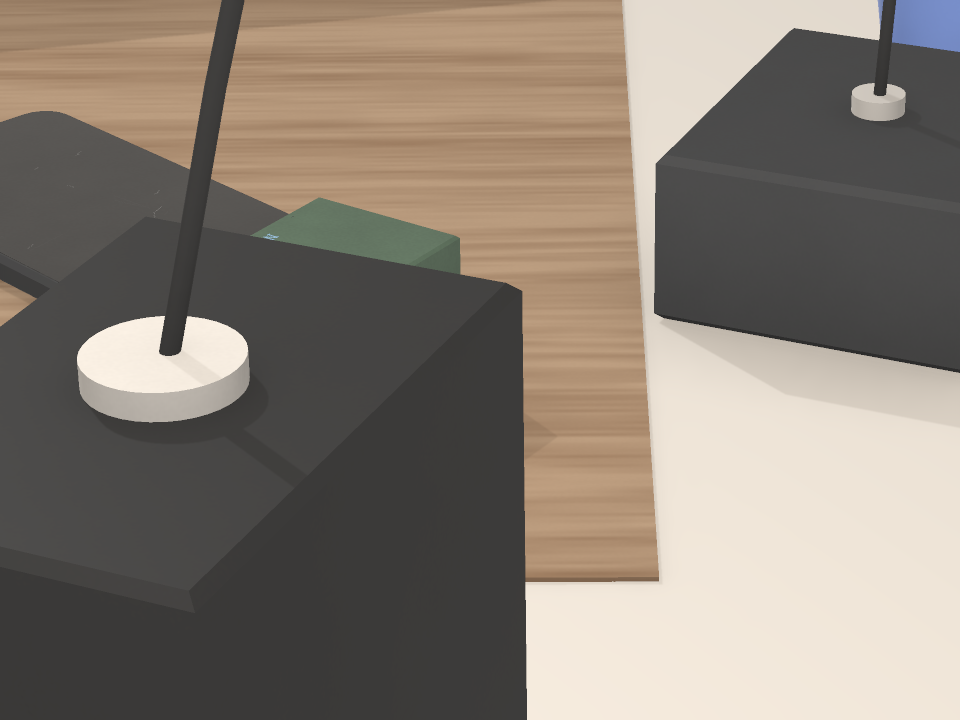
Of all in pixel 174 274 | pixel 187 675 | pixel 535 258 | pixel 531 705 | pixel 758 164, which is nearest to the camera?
pixel 187 675

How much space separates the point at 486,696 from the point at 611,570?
17.0 centimetres

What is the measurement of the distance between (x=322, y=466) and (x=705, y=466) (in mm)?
297

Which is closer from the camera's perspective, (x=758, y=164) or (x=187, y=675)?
(x=187, y=675)

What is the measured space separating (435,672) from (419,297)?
6.2 centimetres

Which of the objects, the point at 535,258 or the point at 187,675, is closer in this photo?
the point at 187,675

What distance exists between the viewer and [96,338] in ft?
1.61

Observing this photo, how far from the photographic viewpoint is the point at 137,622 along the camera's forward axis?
17.12 inches

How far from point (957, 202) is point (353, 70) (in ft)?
0.87

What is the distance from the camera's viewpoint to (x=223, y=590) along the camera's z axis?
436mm

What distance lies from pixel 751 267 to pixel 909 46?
0.334 feet

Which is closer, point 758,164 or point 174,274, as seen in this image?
point 174,274

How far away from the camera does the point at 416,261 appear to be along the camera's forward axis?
764mm

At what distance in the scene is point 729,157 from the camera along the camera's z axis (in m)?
0.80

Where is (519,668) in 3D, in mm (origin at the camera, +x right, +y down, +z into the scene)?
(7, 54, 549)

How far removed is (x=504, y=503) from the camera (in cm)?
52.8

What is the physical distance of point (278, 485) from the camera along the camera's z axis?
45.7 cm

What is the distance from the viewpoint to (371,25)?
101.1 cm

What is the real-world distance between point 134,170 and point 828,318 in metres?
0.21

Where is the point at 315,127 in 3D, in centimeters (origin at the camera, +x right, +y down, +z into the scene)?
(-4.9, -7.0, 93.6)

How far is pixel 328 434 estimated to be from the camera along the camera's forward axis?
47.1 centimetres

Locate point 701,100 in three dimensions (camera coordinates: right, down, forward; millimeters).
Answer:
(68, -79, 953)

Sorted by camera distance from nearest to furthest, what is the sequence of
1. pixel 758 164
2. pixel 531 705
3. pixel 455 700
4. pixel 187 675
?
pixel 187 675 < pixel 455 700 < pixel 531 705 < pixel 758 164
